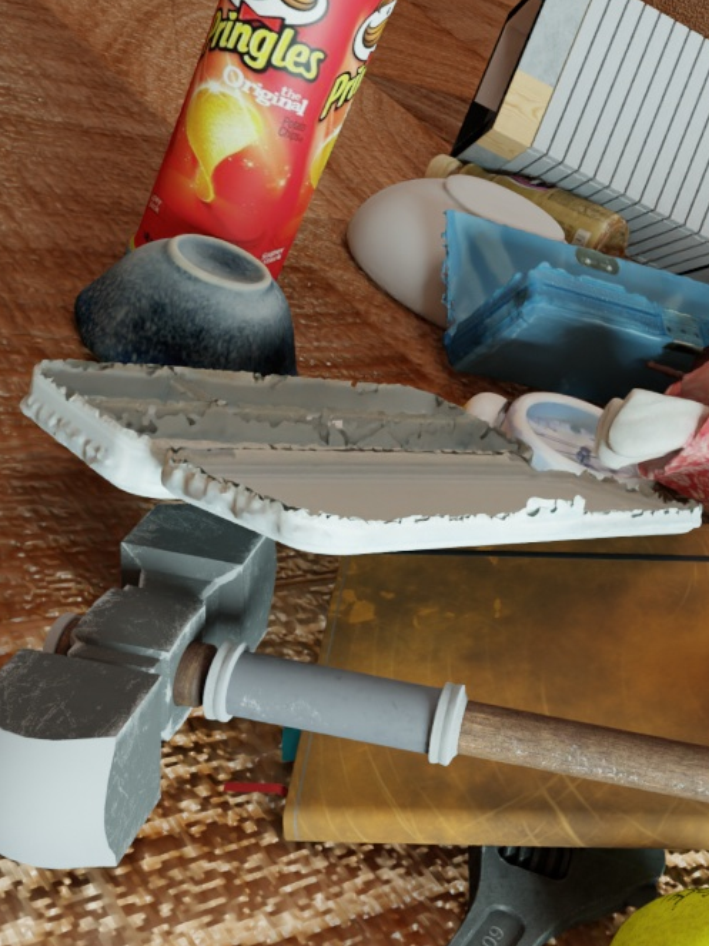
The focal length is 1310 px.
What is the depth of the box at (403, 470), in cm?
49.9
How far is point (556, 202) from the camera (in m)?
0.968
